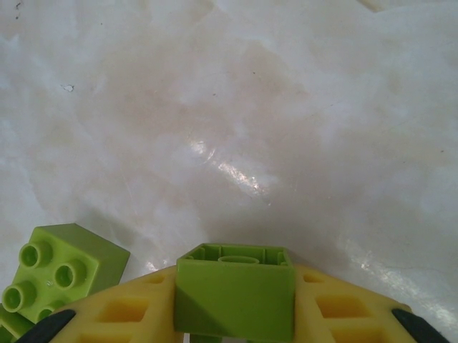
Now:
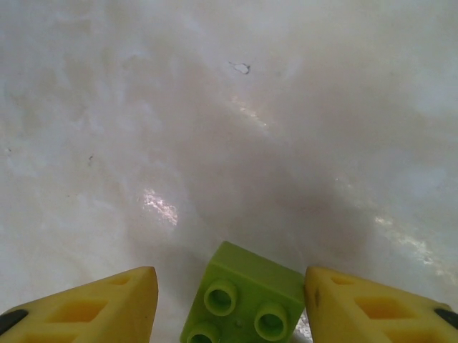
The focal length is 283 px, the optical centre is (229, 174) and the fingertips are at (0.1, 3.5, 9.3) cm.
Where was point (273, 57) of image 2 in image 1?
[88, 78]
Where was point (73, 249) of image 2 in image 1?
out of view
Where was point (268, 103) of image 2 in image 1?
[85, 111]
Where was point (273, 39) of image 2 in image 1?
[88, 66]
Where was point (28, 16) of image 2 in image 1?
out of view
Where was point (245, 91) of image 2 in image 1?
[70, 104]
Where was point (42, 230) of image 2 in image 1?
out of view
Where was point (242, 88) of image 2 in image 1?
[69, 102]
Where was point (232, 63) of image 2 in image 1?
[63, 86]
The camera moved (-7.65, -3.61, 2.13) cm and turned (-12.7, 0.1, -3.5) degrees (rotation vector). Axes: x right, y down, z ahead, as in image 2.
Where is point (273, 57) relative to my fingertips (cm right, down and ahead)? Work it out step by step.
Match in image 1: (88, 78)
Lens distortion: small
Corrected for the turn = (88, 78) rotated by (12.7, -0.1, 3.5) degrees = (80, -9)
Parallax in x = 80 - 273 = -193 px
Pixels from centre = 80 - 229 = -149 px
Depth = (focal length × move right - pixels from centre × move ahead) / parallax = (283 × (-7.65) - (-149) × 2.13) / (-193) = (-2164.95 - (-317.37)) / (-193) = -1847.58 / (-193) = 9.6 cm
Right of the camera = (x - centre x) × depth / focal length = (273 - 229) × 9.6 / 283 = 1.5 cm
Down from the camera = (y - centre y) × depth / focal length = (57 - 174) × 9.6 / 283 = -4.0 cm
From the fingertips = (right, down, depth) - fingertips = (1.5, -4.0, 9.6) - (0.1, 3.5, 9.3) = (1.4, -7.5, 0.3) cm
Between the fingers? no
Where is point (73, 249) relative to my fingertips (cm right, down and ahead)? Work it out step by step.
Match in image 1: out of view, so can't triangulate
Estimated depth ≈ 12.0 cm
Right of the camera = (x - centre x) × depth / focal length = (73 - 229) × 12.0 / 283 = -6.6 cm
Down from the camera = (y - centre y) × depth / focal length = (249 - 174) × 12.0 / 283 = 3.2 cm
From the fingertips = (right, down, depth) - fingertips = (-6.6, 3.2, 12.0) - (0.1, 3.5, 9.3) = (-6.7, -0.3, 2.7) cm
Between the fingers? no
